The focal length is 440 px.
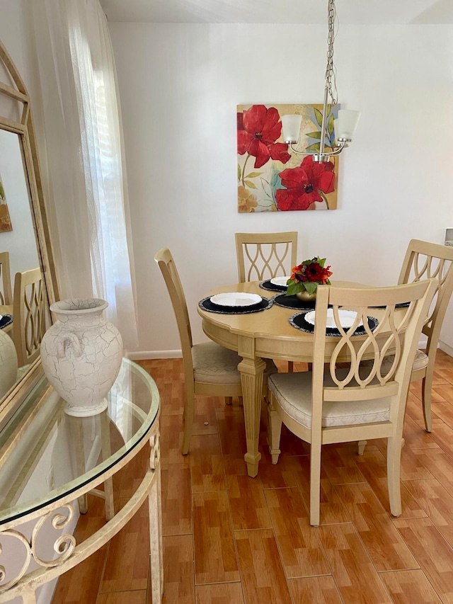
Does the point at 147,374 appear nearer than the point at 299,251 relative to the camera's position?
Yes

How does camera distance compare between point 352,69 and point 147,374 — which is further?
point 352,69

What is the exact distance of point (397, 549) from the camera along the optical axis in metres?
1.71

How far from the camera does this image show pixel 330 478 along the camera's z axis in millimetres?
2131

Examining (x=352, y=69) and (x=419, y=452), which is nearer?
(x=419, y=452)

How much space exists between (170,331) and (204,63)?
2.06 metres

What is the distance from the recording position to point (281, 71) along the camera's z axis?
129 inches

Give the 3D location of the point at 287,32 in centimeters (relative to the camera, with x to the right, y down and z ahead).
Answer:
(44, -196, 322)

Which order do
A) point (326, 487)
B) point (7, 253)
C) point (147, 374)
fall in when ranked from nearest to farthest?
point (7, 253)
point (147, 374)
point (326, 487)

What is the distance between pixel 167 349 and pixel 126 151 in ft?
5.29

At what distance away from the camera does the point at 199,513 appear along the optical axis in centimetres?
192

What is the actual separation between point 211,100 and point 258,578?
302 cm

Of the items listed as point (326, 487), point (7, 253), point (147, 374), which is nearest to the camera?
point (7, 253)

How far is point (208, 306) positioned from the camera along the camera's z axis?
2.28 m

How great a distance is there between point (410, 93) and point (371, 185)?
0.74 metres

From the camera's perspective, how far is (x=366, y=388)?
1.77 meters

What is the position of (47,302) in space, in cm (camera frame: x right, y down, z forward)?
(-61, 0, 150)

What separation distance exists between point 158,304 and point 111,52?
1.82 metres

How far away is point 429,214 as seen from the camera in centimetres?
362

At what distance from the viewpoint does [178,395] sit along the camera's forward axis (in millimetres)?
3014

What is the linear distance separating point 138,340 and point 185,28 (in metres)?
2.30

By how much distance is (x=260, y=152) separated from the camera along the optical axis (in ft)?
11.0

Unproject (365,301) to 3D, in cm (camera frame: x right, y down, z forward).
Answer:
(48, 0, 153)
